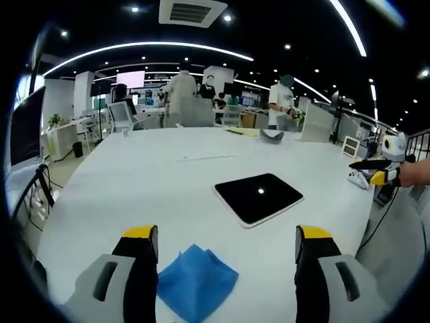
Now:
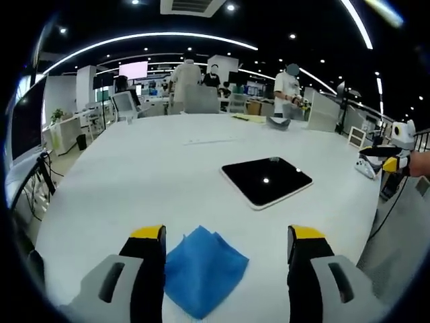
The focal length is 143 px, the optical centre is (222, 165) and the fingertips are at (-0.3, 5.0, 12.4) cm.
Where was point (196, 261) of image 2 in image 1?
[191, 275]
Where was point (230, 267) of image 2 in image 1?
[221, 281]
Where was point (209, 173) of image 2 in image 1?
[203, 191]
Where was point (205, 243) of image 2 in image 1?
[198, 259]
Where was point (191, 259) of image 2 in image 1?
[186, 273]
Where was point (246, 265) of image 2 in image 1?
[235, 279]
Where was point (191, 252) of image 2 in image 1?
[186, 267]
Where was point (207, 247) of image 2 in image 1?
[201, 263]
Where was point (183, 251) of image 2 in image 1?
[179, 266]
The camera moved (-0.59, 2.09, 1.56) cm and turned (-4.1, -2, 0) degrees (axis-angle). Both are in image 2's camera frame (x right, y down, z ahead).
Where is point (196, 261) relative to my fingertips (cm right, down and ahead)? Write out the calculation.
Same point in image 1: (191, 275)
Lens distortion: too large to triangulate
Depth by eye ≈ 13.8 cm
Right of the camera ≈ -3.1 cm
Down from the camera ≈ 11.4 cm
Offset = (right, down, depth) - fingertips = (-3.1, 11.4, 13.8) - (-0.3, 5.0, 12.4) = (-2.8, 6.4, 1.4) cm
Between the fingers? no
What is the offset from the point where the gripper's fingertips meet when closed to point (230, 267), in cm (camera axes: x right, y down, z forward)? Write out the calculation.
Same point in image 1: (221, 281)
Lens distortion: too large to triangulate
Depth by eye ≈ 14.3 cm
Right of the camera ≈ 0.9 cm
Down from the camera ≈ 12.6 cm
Offset = (right, down, depth) - fingertips = (0.9, 12.6, 14.3) - (-0.3, 5.0, 12.4) = (1.2, 7.6, 1.9) cm
Between the fingers? no
